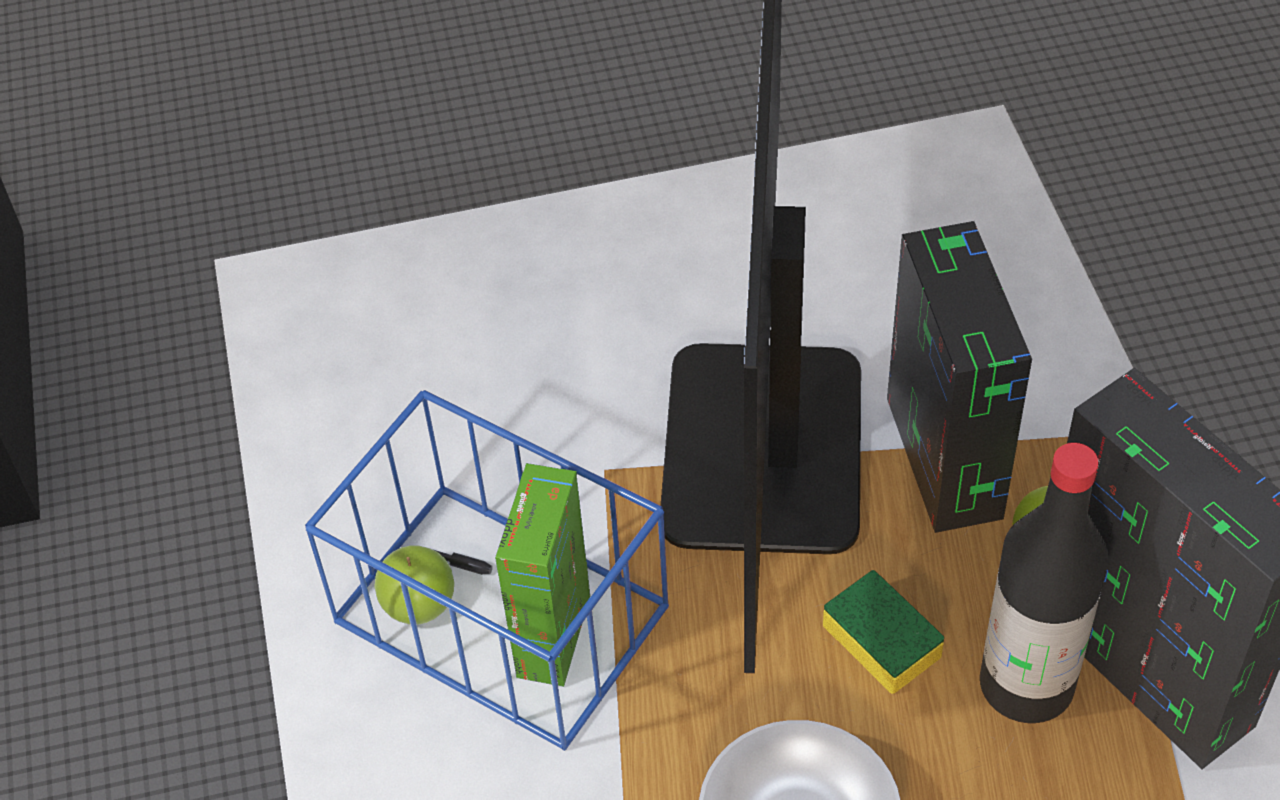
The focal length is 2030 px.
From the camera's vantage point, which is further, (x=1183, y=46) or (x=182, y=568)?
(x=1183, y=46)

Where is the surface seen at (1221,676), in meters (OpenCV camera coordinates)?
(0.423, 0.201, 1.474)

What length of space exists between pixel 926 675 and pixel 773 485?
217mm

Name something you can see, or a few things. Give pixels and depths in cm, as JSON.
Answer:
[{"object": "bottle", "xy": [1046, 597], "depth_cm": 145.6}, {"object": "monitor", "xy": [713, 401], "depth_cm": 179.7}]

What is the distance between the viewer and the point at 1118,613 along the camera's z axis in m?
1.551

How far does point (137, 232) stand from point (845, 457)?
57.87 inches

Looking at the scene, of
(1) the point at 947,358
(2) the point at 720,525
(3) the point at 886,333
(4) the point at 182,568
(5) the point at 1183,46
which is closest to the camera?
(1) the point at 947,358

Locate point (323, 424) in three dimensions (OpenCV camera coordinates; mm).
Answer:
(-283, 22, 1814)

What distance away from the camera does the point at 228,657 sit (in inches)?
96.42

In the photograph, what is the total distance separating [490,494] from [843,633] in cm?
33.7

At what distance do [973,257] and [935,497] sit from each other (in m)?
0.209

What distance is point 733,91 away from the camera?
3.011 metres

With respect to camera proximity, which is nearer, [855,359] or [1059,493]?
[1059,493]

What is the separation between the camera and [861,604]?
1637 mm

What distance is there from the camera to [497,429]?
5.317 feet

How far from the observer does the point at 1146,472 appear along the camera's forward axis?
4.647 feet

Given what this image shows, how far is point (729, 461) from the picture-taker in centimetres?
175.6

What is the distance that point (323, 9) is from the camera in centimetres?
316.0
